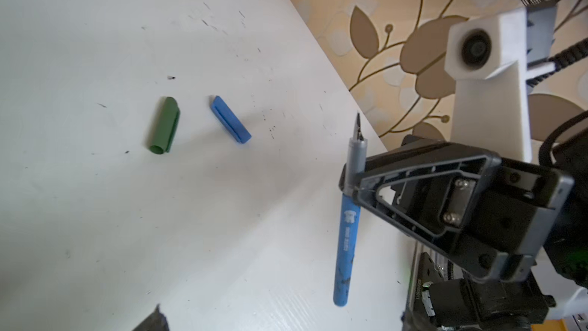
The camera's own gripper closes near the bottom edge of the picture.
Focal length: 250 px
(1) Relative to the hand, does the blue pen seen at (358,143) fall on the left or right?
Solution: The answer is right.
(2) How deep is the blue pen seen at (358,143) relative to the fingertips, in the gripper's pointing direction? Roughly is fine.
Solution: I'd say 7 cm.
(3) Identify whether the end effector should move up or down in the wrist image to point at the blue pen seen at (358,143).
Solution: The gripper should go up.
